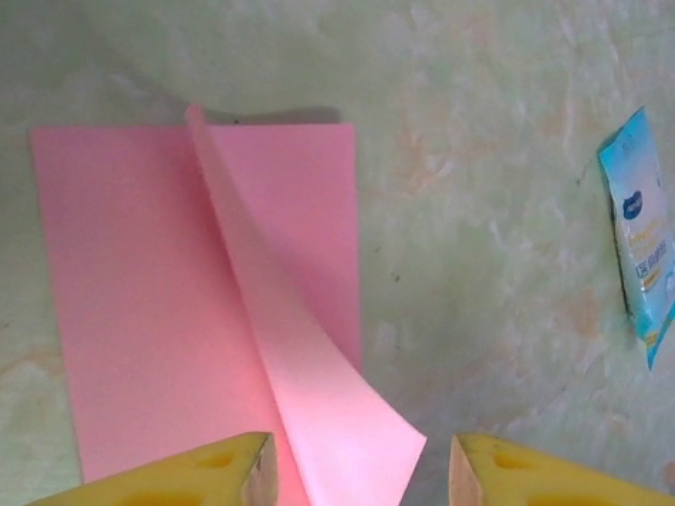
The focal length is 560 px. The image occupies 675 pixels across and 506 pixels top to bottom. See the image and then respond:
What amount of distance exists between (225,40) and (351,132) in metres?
0.06

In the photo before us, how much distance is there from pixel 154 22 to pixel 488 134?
0.16 metres

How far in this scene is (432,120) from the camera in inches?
8.96

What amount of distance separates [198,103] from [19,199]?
0.05m

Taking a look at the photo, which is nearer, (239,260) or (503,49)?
(239,260)

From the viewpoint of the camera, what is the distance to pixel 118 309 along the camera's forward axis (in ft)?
0.47

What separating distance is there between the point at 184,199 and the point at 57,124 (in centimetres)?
3.6

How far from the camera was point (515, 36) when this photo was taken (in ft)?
0.88

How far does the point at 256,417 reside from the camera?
0.18 meters

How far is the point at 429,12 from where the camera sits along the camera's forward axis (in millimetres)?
220

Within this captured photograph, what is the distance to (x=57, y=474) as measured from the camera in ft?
0.45

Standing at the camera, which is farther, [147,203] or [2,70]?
[147,203]

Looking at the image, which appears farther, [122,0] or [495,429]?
[495,429]

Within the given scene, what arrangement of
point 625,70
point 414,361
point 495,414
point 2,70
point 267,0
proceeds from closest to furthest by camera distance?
point 2,70
point 267,0
point 414,361
point 495,414
point 625,70

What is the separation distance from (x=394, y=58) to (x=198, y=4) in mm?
82

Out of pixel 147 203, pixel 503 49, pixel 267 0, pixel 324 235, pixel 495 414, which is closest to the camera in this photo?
pixel 147 203

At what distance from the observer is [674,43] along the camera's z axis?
1.435 ft

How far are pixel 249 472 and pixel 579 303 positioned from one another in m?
0.32

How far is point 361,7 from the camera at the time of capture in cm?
19.4

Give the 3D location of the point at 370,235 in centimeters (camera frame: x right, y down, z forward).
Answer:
(1.2, -0.7, 20.7)

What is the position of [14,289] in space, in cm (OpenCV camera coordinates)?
(-7.3, 0.8, 12.7)

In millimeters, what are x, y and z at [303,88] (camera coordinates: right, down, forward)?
(-11, -53, 180)

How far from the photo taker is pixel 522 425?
0.30m
